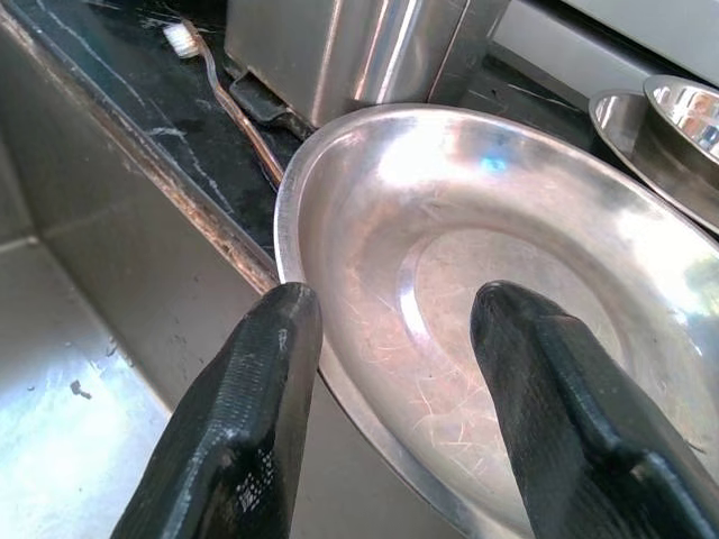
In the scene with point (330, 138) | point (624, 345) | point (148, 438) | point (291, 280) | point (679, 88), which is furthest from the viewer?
point (148, 438)

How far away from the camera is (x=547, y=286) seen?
0.669ft

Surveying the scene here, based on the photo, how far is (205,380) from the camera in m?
0.066

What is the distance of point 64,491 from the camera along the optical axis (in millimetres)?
311

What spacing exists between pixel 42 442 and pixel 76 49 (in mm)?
275

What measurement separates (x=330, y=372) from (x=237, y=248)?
0.085 m

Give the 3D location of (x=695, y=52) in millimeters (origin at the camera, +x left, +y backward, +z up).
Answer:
(-277, -371, 181)

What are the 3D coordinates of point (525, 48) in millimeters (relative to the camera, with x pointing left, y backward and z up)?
(-161, -444, 220)

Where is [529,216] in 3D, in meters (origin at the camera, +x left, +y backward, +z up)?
(-0.081, -0.219, 0.026)

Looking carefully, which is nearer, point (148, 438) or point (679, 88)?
point (679, 88)

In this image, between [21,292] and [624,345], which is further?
[21,292]

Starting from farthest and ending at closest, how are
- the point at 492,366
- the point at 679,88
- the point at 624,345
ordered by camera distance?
the point at 679,88
the point at 624,345
the point at 492,366

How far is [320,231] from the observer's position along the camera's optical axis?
0.156m

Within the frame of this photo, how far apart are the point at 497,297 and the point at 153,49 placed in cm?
23.9

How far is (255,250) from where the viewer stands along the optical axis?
0.165 meters

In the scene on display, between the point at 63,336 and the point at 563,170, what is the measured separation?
1.318 feet

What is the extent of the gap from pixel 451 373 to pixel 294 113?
139 millimetres

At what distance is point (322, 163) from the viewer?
0.157 meters

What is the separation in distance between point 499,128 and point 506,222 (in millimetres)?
48

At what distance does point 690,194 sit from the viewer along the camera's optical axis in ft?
0.792

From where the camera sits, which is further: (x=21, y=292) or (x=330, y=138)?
(x=21, y=292)

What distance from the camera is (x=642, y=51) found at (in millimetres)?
394

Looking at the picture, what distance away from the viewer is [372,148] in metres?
0.185
